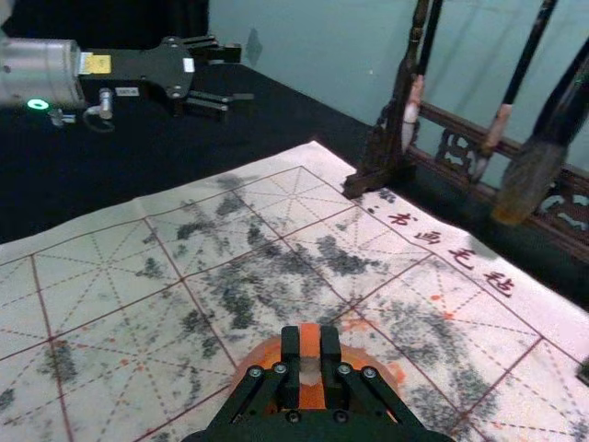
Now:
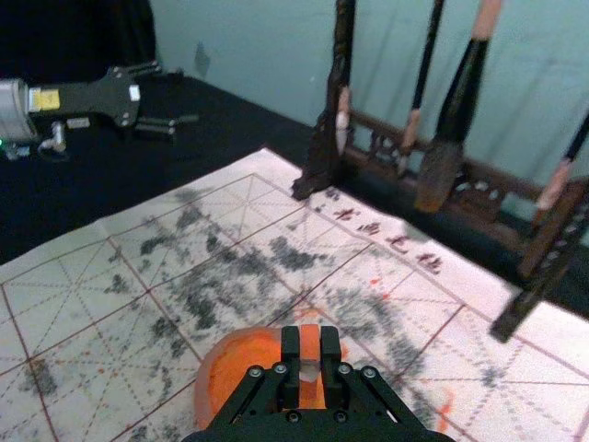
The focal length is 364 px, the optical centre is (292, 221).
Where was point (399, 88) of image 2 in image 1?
[473, 86]
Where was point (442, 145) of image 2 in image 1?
[539, 147]
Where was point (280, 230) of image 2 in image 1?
[329, 229]
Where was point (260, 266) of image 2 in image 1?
[306, 266]
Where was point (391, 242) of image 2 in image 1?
[454, 255]
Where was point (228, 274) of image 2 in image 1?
[270, 271]
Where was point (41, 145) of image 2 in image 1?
[87, 111]
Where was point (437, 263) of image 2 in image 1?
[508, 285]
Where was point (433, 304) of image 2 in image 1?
[504, 332]
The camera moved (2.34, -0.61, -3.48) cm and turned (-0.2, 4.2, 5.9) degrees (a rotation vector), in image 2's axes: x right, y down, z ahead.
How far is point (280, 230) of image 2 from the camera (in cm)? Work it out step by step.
Same point in image 1: (329, 229)
Lens distortion: small
Corrected for the turn = (329, 229) rotated by (0.2, -4.2, -5.9) degrees = (303, 225)
Shift in x = 303 - 280 = 23 px
Pixels from centre = 303 - 292 = 11 px
Depth = (focal length * move right - pixels from centre * move ahead) / shift = (364 * 2.34 - 11 * (-3.48)) / 23 = (851.76 - (-38.28)) / 23 = 890.04 / 23 = 38.7 cm
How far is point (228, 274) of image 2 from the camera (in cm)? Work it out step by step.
Same point in image 1: (270, 271)
Lens distortion: small
Corrected for the turn = (270, 271) rotated by (0.2, -4.2, -5.9) degrees = (248, 273)
Shift in x = 248 - 228 = 20 px
Pixels from centre = 248 - 292 = -44 px
Depth = (focal length * move right - pixels from centre * move ahead) / shift = (364 * 2.34 - (-44) * (-3.48)) / 20 = (851.76 - 153.12) / 20 = 698.64 / 20 = 34.9 cm
